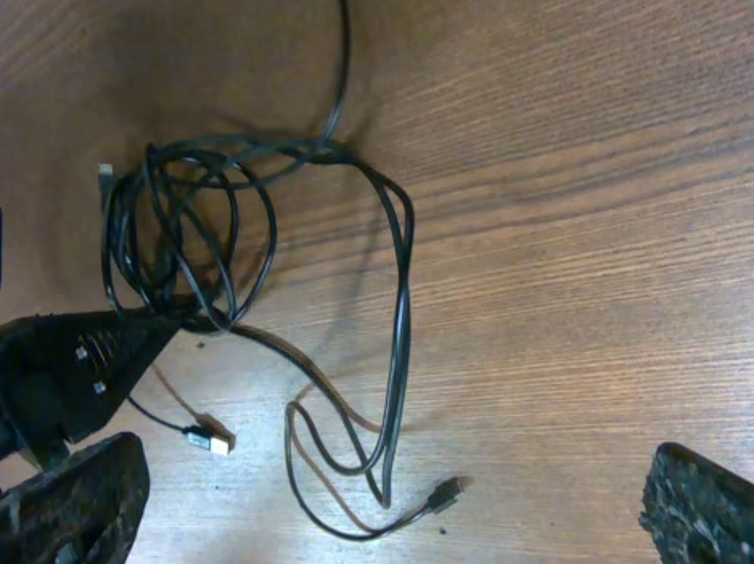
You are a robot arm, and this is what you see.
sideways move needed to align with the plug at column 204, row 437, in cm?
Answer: Left: 13.7 centimetres
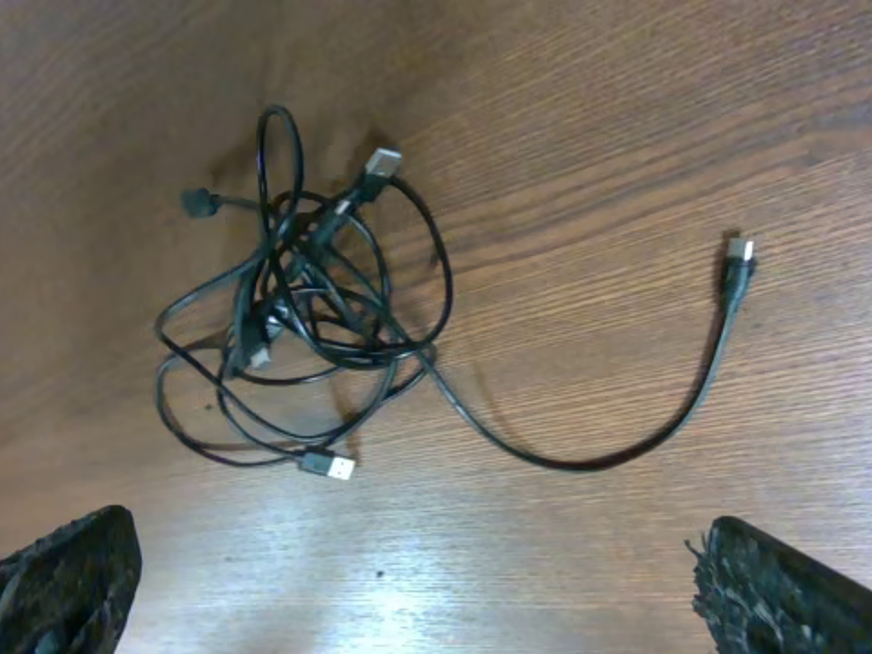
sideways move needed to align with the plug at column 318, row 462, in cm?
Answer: Left: 6.3 centimetres
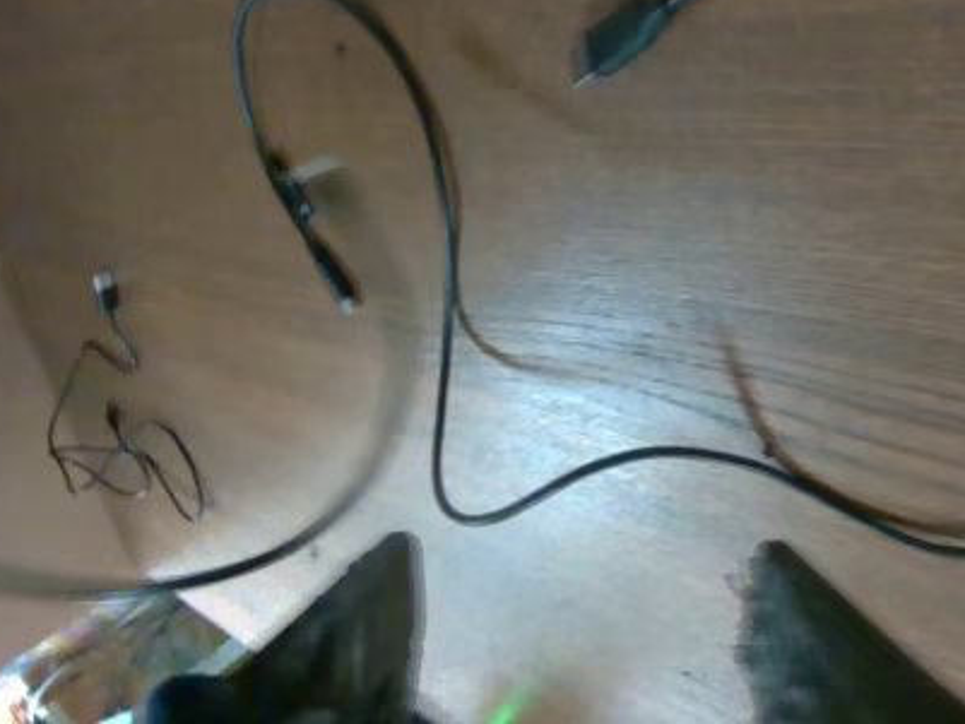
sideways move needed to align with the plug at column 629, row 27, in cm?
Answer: Right: 1.0 centimetres
